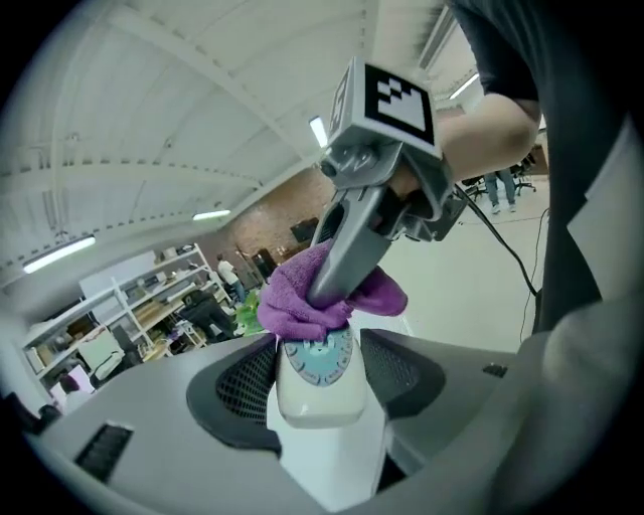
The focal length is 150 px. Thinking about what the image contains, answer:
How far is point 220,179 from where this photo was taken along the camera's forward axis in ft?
8.496

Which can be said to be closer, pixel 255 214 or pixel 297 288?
pixel 297 288

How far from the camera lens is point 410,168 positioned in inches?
3.78

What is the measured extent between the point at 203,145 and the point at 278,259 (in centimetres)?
344.7

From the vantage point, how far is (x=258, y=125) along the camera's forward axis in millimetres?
1891

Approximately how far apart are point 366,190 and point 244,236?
5026 mm

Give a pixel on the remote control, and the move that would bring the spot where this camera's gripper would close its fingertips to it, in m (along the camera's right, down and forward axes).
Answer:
(317, 387), offset (-0.009, 0.004, -0.057)

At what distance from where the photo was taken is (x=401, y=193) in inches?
4.27

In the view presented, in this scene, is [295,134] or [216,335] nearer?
[216,335]

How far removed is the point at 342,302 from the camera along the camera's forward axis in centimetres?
12.7

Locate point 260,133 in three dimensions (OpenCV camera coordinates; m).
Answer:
(-1.021, -2.083, 2.110)

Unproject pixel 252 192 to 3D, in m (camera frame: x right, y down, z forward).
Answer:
(-2.010, -1.840, 4.141)

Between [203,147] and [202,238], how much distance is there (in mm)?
2980

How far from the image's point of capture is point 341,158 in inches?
4.79

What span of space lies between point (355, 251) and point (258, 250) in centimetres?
485.5

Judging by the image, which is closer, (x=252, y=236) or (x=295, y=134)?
(x=295, y=134)

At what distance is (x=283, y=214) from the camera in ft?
13.741

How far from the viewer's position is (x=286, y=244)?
441.9 cm
